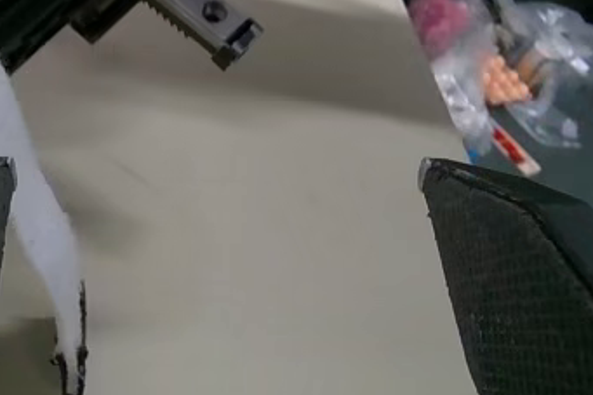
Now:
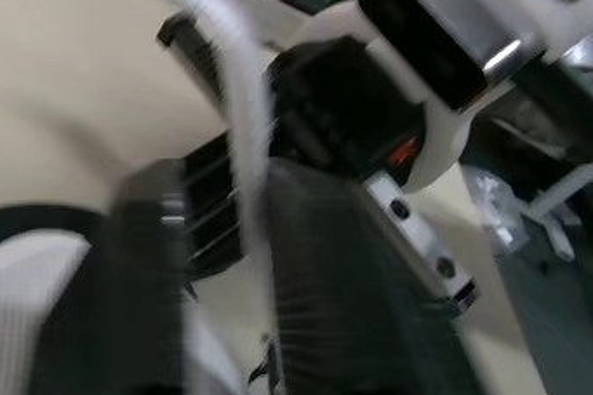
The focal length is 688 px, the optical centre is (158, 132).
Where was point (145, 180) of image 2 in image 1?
on the gripper
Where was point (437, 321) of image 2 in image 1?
on the gripper
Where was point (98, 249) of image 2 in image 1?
on the gripper
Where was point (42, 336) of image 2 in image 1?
on the gripper
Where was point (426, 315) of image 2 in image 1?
on the gripper
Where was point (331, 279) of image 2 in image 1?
on the gripper
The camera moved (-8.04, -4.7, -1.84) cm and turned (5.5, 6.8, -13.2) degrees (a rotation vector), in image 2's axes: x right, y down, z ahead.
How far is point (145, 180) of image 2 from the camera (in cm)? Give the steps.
In image 1: it moves with the camera, so can't triangulate
Depth by eye ≈ 9.0 cm
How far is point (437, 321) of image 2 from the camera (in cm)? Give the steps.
In image 1: it moves with the camera, so can't triangulate
Depth by eye ≈ 6.5 cm
